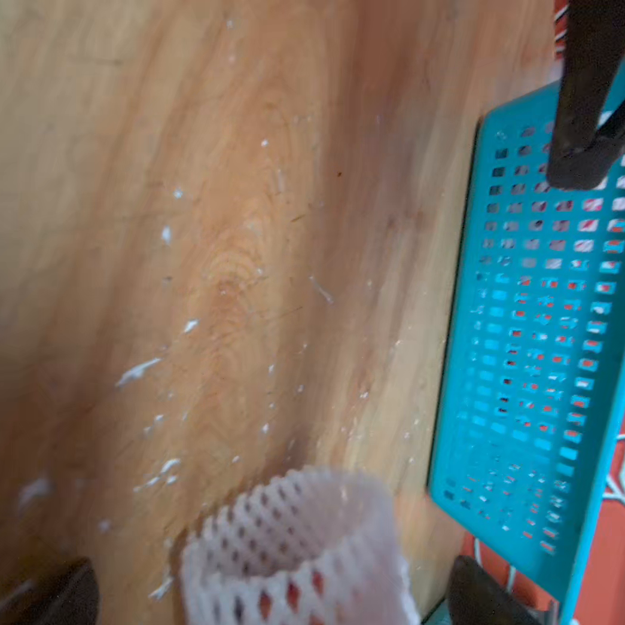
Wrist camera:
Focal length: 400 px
> Shift needed to aim at the basket at 559,258, excluding any forward motion in inches? Leave out the unit. Use signs: + is right and down.
+6.7, -1.0
> distance camera the basket at 559,258
Measure in inches. Leave out the unit.
9.5
